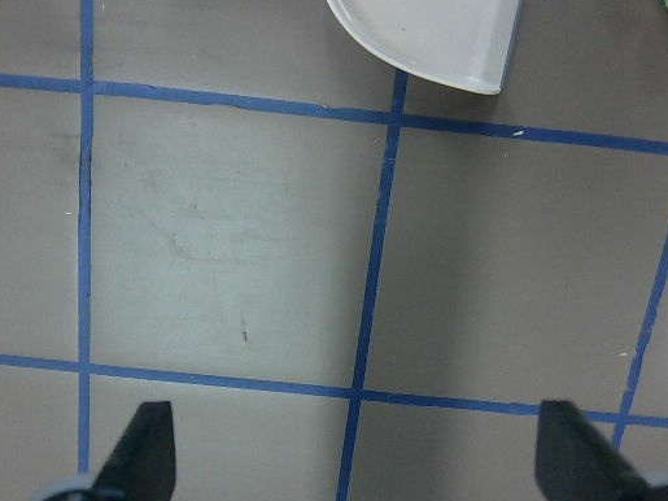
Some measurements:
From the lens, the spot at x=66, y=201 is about 482 mm away.
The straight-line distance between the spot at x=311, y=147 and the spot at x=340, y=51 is 75 mm.
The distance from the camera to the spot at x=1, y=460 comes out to 539 mm.
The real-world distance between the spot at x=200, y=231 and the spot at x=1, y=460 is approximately 287 mm.
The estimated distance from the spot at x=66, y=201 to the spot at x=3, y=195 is 51 mm.
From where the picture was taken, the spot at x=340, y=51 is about 461 mm away.
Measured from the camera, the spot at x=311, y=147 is 479 mm away.
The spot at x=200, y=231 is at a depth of 492 mm.
